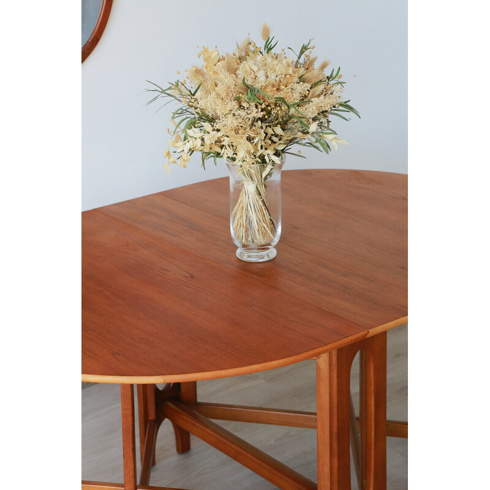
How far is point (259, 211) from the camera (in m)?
3.457
